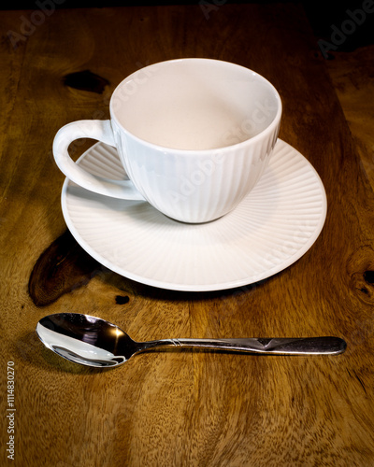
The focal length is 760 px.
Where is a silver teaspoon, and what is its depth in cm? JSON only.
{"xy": [121, 346], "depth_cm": 34.4}
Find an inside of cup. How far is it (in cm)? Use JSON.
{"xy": [194, 104], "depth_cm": 42.0}
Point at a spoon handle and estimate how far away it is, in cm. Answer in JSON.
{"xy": [261, 346], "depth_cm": 34.2}
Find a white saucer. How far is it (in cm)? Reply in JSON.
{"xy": [200, 245], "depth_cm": 37.7}
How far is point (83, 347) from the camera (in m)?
0.342
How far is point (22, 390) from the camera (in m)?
0.332
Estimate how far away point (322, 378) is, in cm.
33.6
